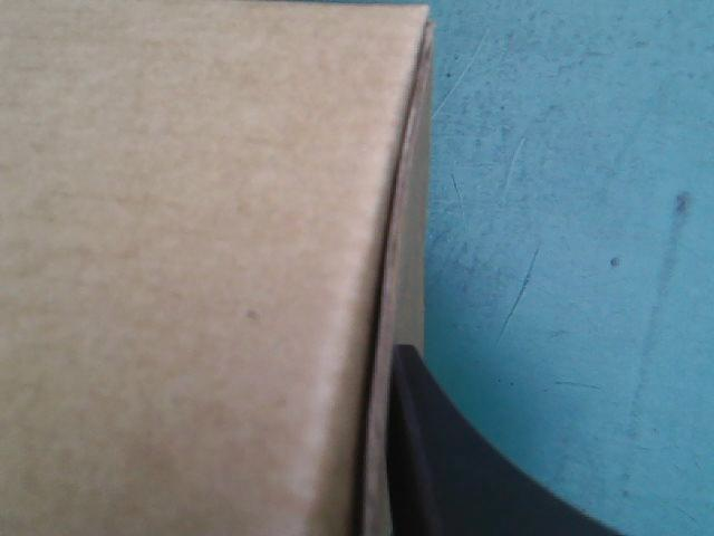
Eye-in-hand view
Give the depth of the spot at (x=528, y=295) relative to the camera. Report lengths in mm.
Somewhere near 242 millimetres.
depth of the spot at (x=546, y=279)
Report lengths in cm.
Estimated at 24.2 centimetres.
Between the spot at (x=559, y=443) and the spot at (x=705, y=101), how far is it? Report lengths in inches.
Around 6.3 inches.
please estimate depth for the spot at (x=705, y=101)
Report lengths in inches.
Around 9.4 inches.
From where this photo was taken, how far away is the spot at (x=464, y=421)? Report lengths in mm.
It's roughly 88 millimetres from the lens.
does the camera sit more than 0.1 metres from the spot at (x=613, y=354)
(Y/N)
Y
